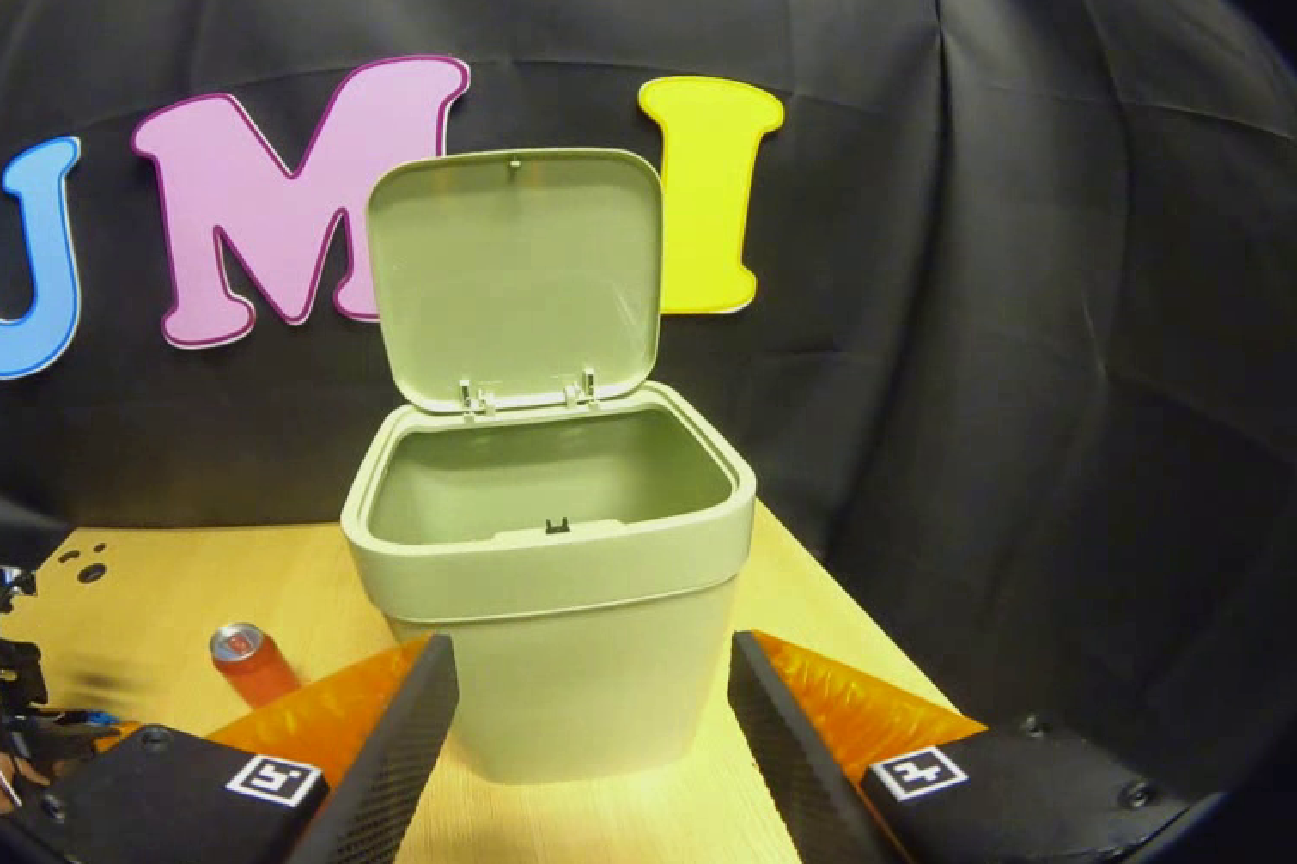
Edge to edge, the lid seen at column 512, row 236 spans 194 millimetres.
The image puts the pale green bin at a depth of 424 millimetres.
